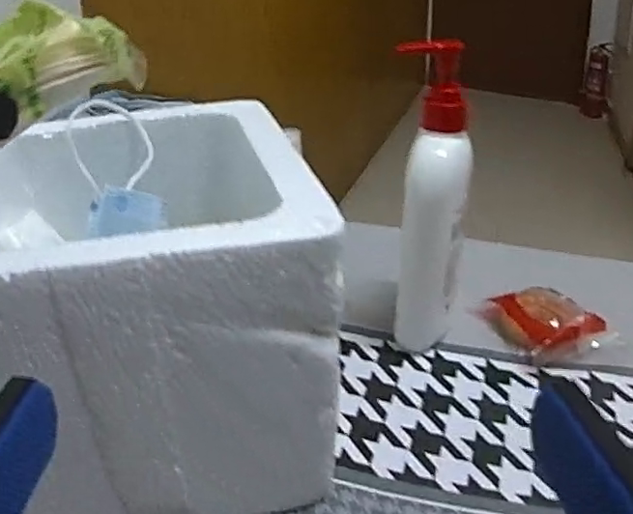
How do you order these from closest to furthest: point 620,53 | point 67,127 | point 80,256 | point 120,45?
1. point 80,256
2. point 120,45
3. point 67,127
4. point 620,53

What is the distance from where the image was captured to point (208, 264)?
0.20 metres

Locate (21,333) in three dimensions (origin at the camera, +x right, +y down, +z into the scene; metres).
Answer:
(-0.104, 0.029, 0.191)

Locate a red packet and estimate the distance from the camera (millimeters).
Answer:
[548,322], 383 millimeters

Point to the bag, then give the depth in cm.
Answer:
(45, 50), 19.8 cm

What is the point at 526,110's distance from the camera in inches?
133.52

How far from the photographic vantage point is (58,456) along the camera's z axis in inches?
8.82

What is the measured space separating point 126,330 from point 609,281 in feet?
1.34

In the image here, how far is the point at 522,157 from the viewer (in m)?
2.74

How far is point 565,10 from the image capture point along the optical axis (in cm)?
326.4

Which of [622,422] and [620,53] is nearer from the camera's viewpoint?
[622,422]

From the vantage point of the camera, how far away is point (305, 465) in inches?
10.51

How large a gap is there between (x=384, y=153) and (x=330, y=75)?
90.9 cm

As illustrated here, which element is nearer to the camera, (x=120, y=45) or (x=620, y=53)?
(x=120, y=45)

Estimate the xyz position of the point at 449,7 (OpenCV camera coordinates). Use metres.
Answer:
(0.875, -1.596, 3.513)

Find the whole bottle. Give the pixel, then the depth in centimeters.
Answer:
(437, 205), 34.1 centimeters

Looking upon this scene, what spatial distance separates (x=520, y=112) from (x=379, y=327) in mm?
3290

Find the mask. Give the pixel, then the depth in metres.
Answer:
[128, 214], 0.292 metres

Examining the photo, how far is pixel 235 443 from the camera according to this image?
246mm

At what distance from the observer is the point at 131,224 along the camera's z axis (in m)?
0.29

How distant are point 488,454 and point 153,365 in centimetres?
20.3
